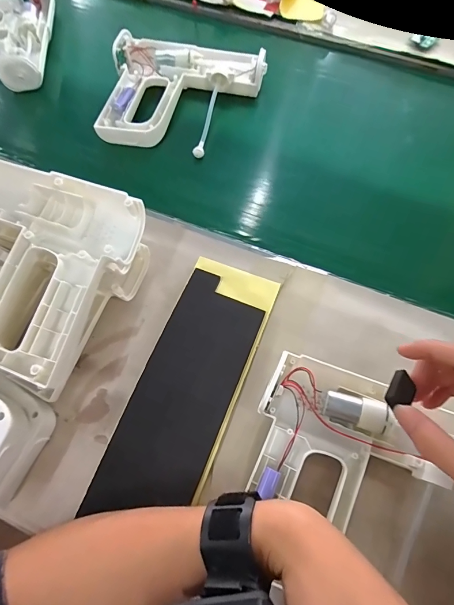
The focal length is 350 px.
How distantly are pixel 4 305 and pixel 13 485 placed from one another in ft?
0.53

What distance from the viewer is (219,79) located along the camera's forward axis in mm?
500

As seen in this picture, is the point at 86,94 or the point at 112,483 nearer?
the point at 112,483

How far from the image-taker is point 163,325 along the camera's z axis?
14.42 inches

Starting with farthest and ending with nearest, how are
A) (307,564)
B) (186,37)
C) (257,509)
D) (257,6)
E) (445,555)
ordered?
1. (186,37)
2. (257,6)
3. (445,555)
4. (257,509)
5. (307,564)

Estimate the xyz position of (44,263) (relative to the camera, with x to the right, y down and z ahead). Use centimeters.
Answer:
(-18.7, -4.1, 36.2)

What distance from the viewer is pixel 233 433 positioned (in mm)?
341

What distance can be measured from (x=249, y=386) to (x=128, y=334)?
14.1 cm

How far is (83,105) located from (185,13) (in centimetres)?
24.4

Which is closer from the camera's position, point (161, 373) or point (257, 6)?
point (161, 373)

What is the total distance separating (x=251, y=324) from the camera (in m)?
0.37

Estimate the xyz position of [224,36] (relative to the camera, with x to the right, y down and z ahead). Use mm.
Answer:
(-4, -494, 654)

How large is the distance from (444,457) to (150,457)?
235 mm

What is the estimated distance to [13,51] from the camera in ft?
1.72

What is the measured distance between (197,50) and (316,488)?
0.58 meters

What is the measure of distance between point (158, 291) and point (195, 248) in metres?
0.07

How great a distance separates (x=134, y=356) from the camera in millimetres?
369

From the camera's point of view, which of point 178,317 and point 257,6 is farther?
point 257,6

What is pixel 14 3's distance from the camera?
583 millimetres

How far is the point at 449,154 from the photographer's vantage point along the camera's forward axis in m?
0.92

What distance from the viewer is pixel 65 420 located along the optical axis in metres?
0.34

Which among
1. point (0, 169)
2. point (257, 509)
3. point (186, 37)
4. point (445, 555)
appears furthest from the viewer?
point (186, 37)

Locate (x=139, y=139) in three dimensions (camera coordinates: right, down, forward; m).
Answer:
(-0.121, -0.226, 0.488)
